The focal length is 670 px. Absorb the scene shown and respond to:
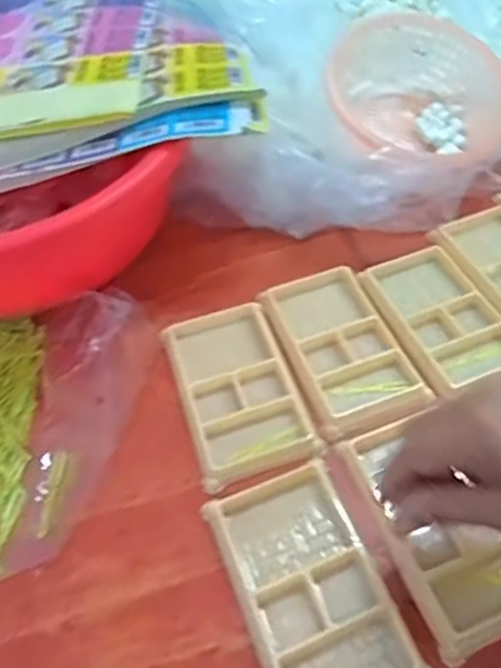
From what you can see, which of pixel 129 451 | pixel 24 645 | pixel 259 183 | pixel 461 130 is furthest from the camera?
pixel 461 130

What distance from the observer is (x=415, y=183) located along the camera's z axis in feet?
1.694

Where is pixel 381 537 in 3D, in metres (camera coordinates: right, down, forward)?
(0.077, 0.119, 0.401)

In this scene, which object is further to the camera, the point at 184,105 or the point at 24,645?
the point at 184,105

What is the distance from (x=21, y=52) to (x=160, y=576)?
413 millimetres

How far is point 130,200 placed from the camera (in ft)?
1.558

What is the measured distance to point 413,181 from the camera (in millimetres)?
515

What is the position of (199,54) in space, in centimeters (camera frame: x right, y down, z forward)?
(-4.0, -21.7, 50.2)

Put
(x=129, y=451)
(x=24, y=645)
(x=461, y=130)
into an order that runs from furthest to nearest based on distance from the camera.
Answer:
(x=461, y=130)
(x=129, y=451)
(x=24, y=645)

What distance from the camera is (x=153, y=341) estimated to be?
494mm

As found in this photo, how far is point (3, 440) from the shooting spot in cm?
46.2

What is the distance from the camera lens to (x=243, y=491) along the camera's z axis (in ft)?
1.373

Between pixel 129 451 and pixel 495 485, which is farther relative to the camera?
pixel 129 451

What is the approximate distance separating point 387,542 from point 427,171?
0.285 metres

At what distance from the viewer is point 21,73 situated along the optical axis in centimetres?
51.7

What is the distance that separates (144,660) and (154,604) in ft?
0.091

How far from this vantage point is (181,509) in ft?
1.384

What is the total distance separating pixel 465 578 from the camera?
0.373 metres

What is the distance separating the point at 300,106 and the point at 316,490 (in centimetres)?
32.5

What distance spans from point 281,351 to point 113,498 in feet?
0.496

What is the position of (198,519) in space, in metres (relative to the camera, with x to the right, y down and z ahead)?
(-0.031, 0.111, 0.417)

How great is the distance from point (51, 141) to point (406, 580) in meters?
0.378
